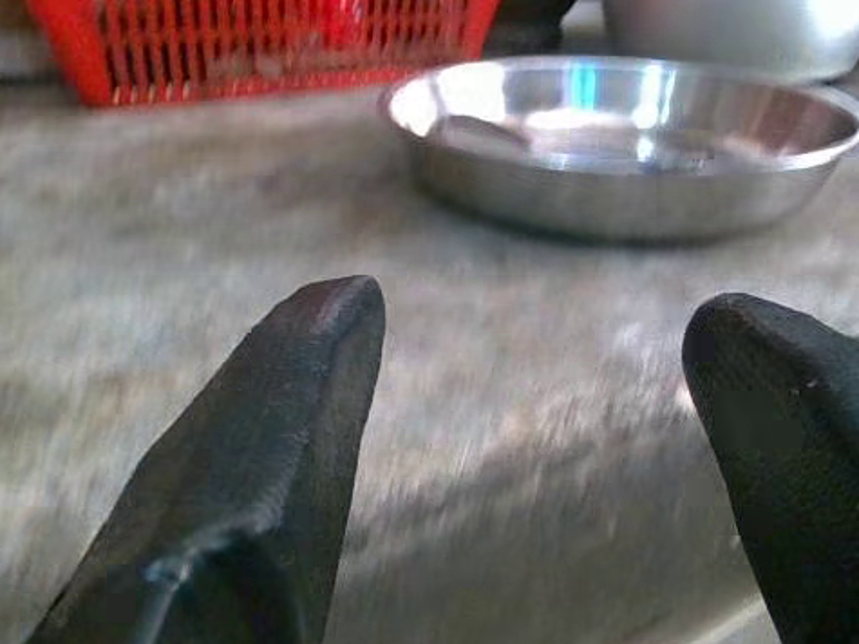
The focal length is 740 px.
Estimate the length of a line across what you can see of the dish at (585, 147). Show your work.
Physical size ~ 14.1 cm
Endpoints: (402, 134), (836, 165)
Size in the image = sqrt((836 - 402)**2 + (165 - 134)**2) = 435 px
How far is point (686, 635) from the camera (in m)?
0.21
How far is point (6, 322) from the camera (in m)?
0.19
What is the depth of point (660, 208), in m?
0.22
